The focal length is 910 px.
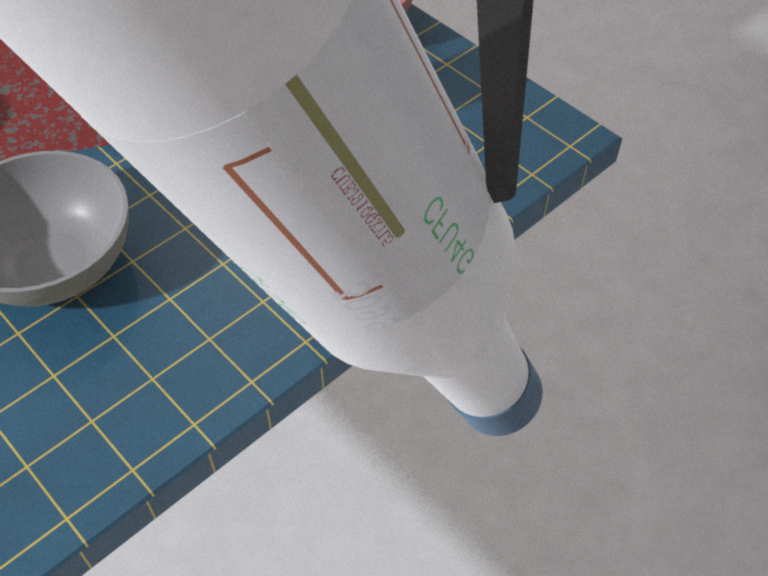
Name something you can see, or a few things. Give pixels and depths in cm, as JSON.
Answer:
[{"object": "bottle", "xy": [310, 171], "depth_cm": 16.0}]

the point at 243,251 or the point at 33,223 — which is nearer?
the point at 243,251

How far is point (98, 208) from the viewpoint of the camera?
654 mm

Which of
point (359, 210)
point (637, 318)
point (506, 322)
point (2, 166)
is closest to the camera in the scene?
point (359, 210)

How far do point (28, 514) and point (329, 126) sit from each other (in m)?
0.454

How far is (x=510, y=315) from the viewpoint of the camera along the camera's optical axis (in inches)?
59.40

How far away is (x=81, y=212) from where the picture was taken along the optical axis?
660 millimetres

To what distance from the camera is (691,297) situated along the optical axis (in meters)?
1.533

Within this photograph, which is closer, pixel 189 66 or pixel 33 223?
pixel 189 66

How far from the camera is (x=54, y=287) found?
575 millimetres

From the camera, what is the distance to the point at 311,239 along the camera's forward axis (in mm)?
175

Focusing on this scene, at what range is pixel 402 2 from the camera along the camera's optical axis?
0.741 metres

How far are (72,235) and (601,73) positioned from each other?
57.30 inches

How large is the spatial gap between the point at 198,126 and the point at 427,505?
1.212 m

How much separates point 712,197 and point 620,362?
424 mm

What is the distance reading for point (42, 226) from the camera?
25.96 inches

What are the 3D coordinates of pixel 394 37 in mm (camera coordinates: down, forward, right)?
(-45, 162, 2)

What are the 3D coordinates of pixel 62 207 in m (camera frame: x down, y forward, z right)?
(-0.058, 0.661, -0.233)
